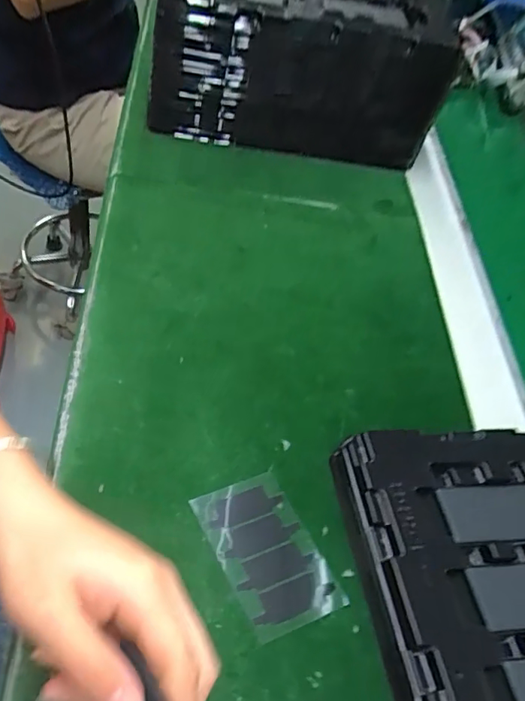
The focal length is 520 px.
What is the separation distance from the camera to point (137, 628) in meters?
0.174

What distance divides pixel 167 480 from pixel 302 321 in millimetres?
189

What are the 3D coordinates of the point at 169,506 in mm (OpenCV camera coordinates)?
(-59, 99, 307)

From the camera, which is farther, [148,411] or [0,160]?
[0,160]

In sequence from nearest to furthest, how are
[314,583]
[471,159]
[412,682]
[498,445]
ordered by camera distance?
1. [412,682]
2. [314,583]
3. [498,445]
4. [471,159]

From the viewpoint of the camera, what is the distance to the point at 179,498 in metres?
0.313

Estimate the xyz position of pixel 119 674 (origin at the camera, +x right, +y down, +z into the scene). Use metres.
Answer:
(-0.052, 0.120, 0.164)

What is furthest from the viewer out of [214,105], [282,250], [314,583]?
[214,105]

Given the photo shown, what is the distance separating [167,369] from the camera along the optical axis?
38.0cm

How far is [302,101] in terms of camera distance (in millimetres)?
600

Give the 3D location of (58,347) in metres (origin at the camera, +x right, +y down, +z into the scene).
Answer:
(-0.556, -0.001, 1.345)

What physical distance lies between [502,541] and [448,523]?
34 mm

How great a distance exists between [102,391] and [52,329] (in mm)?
1106

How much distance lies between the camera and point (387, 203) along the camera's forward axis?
59.5cm

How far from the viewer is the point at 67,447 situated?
1.043 ft

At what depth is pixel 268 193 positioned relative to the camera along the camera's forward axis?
1.872 ft

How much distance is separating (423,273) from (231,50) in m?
0.276

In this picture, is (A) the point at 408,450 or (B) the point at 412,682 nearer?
(B) the point at 412,682

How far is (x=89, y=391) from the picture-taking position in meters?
0.350

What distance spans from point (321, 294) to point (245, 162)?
20.1cm

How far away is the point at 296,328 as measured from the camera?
0.444 meters

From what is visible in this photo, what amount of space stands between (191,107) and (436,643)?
0.539m

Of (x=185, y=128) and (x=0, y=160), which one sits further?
(x=0, y=160)
